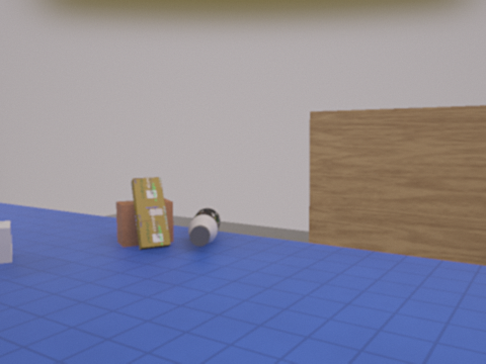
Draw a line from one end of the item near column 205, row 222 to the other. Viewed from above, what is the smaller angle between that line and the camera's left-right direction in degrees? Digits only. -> 89
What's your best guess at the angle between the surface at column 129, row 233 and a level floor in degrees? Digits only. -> 90
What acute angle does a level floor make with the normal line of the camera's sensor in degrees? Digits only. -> 6
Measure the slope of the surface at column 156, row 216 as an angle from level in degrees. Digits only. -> 65
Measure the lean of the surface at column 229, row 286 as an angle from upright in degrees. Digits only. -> 90
